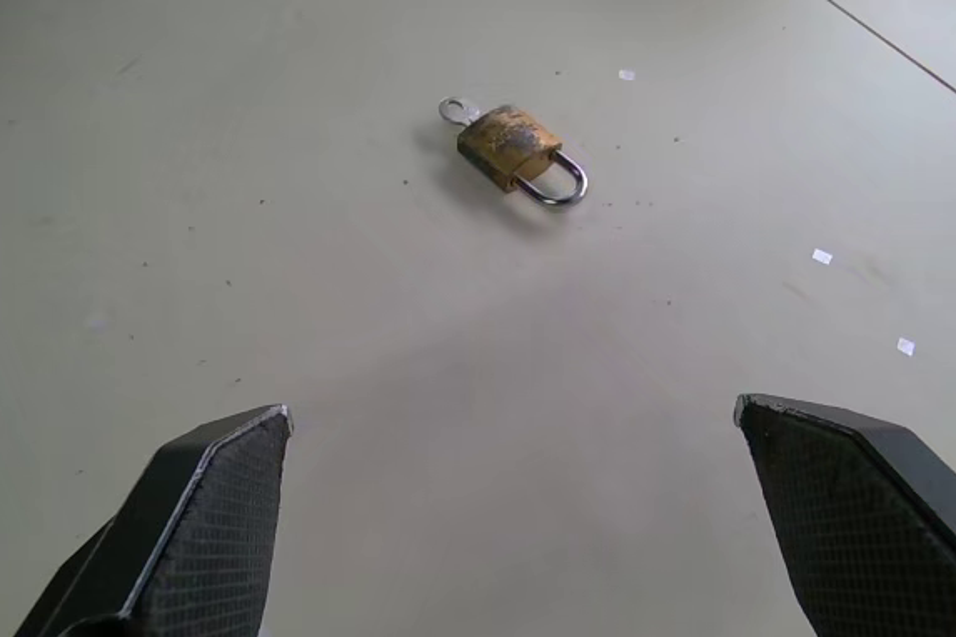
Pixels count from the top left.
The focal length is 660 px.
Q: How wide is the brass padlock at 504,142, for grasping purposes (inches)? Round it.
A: Side to side, the width of the brass padlock at 504,142 is about 1in.
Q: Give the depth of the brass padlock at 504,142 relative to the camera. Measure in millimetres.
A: The camera is separated from the brass padlock at 504,142 by 209mm.
